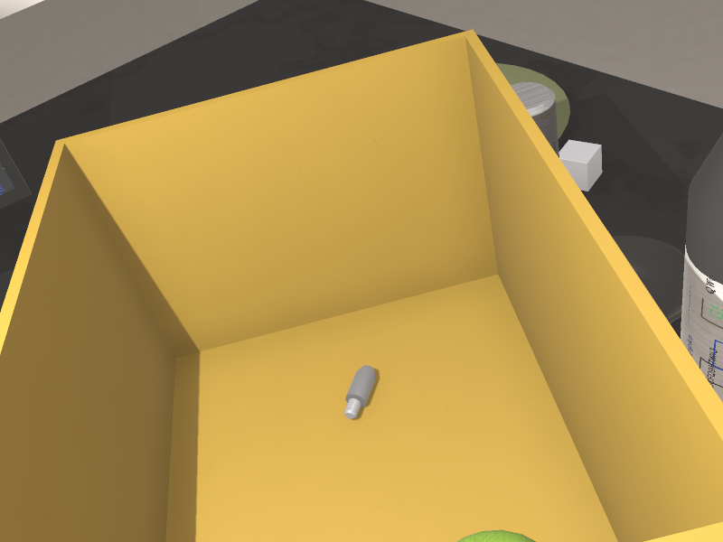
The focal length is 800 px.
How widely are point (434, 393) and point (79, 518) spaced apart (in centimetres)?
26.9

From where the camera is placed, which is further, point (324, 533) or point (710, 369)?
point (324, 533)

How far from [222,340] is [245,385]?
0.056 m

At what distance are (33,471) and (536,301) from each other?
32.4cm

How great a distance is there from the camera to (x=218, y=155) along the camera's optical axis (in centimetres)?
57.7

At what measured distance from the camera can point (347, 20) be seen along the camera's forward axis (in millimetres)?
1183

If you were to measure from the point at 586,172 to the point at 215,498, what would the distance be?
432 millimetres

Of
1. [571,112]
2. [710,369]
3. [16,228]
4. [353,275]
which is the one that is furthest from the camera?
[16,228]

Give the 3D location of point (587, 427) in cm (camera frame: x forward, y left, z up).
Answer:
(48.1, -13.6, -9.4)

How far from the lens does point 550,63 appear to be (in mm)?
952

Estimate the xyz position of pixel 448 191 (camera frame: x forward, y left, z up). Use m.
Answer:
(0.625, -0.068, 0.062)

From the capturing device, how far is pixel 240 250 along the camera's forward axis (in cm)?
63.1

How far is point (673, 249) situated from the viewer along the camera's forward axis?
2.072ft

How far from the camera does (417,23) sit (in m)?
1.120

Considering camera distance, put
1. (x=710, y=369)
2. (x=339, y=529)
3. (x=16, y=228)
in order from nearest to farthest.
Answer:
(x=710, y=369) < (x=339, y=529) < (x=16, y=228)

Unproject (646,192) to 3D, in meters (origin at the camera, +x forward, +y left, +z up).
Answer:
(0.730, -0.259, 0.071)

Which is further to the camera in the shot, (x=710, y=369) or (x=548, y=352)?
(x=548, y=352)

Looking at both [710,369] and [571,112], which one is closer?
[710,369]

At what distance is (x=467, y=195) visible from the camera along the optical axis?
0.630 metres

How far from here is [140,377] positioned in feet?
1.921

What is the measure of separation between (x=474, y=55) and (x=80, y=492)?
0.362 meters

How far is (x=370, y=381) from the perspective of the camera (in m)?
0.605

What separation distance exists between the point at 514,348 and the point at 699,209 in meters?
0.231
